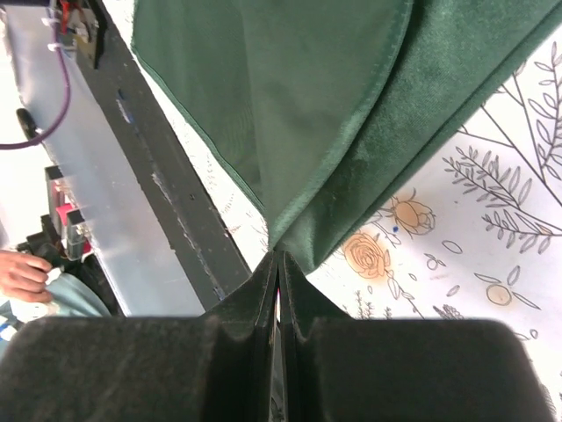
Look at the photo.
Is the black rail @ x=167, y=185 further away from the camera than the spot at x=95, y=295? no
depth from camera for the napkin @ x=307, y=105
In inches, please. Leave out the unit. 6.4
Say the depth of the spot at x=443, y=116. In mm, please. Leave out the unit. 125
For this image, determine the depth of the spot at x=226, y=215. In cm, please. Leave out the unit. 27.8
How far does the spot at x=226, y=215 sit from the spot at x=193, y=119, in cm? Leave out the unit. 7.8
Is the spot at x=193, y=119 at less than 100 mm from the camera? no
